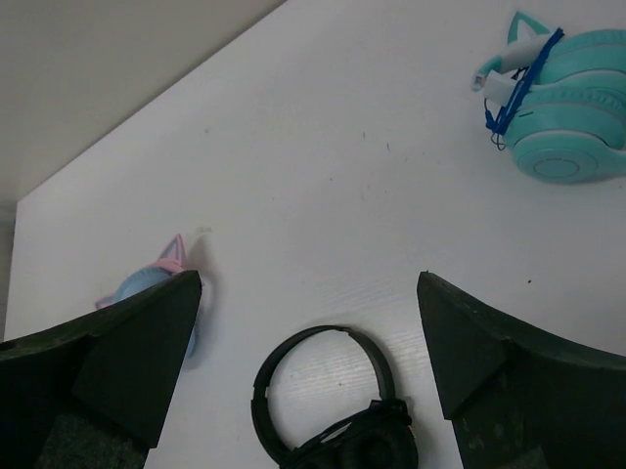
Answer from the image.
If the wrist camera were aimed at the headphones near (377,439), which way should it pan to aim at the cat ear near (172,253), left or right?
Left

If this photo were rotated 90 degrees counterclockwise, would the headphones near (377,439) be below or above the cat ear near (172,253)?
Above

With y measured upward from the image's bottom edge, which of the cat ear near (172,253) or the headphones near (377,439) comes first when sorting by y ascending?
The headphones

